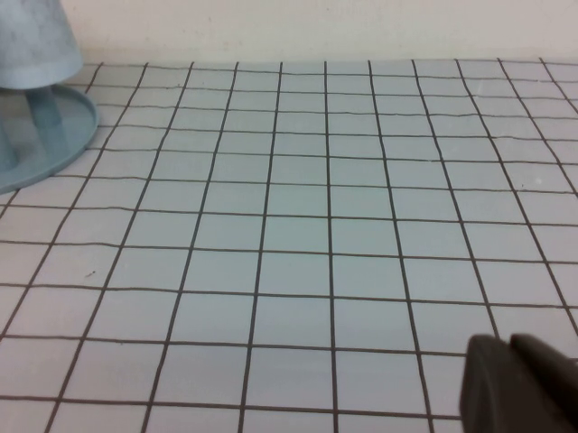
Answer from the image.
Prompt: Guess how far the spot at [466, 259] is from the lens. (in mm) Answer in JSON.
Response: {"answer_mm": 343}

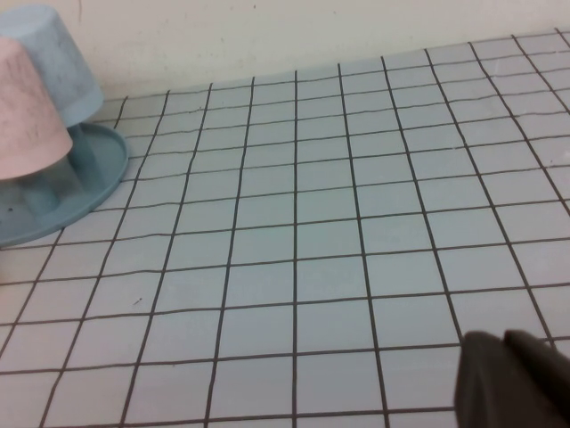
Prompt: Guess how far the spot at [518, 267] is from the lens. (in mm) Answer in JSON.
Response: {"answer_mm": 323}

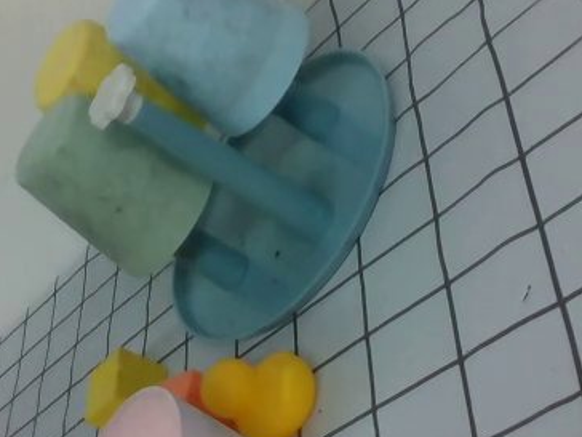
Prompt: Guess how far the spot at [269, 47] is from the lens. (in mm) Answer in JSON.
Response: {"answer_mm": 434}

